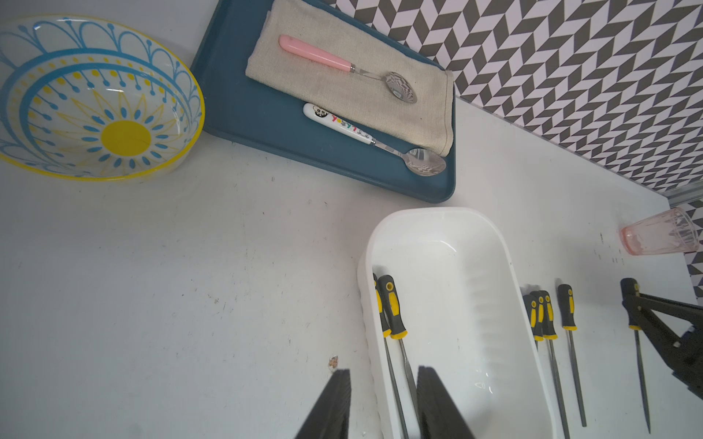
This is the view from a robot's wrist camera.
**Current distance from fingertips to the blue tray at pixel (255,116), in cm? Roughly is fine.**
around 28 centimetres

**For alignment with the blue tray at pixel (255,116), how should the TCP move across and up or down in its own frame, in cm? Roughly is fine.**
13 centimetres left, 7 centimetres up

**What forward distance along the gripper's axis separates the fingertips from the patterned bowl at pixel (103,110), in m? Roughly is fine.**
around 0.18 metres

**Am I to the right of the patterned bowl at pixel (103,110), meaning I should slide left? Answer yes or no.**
yes

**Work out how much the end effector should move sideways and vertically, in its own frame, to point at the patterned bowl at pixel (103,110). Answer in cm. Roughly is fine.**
24 centimetres left, 8 centimetres up

